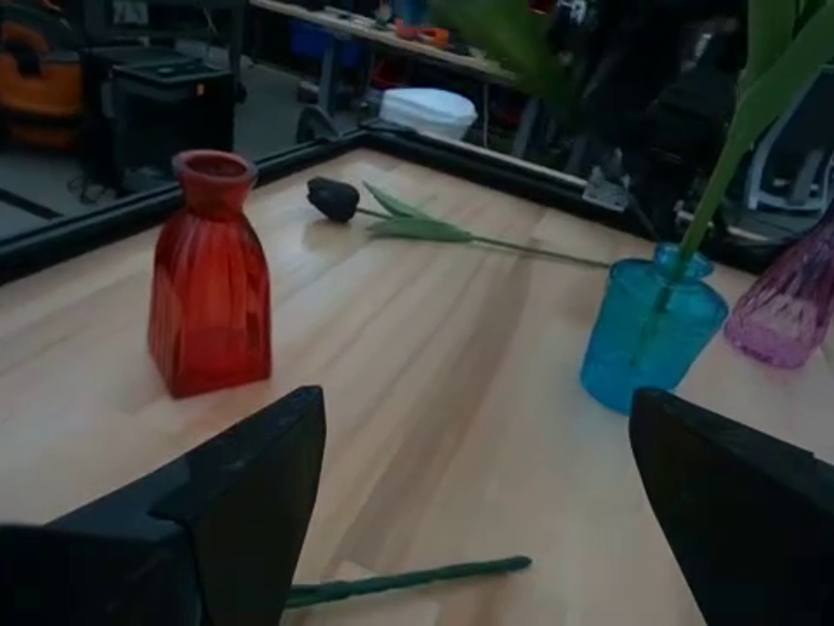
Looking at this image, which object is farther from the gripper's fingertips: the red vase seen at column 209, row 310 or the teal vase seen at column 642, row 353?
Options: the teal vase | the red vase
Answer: the teal vase
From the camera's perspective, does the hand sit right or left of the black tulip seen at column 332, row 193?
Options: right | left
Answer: right
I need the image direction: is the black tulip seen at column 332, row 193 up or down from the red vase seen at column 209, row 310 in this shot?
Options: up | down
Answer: up
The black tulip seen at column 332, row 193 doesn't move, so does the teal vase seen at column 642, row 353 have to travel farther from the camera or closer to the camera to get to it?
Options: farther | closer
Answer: farther
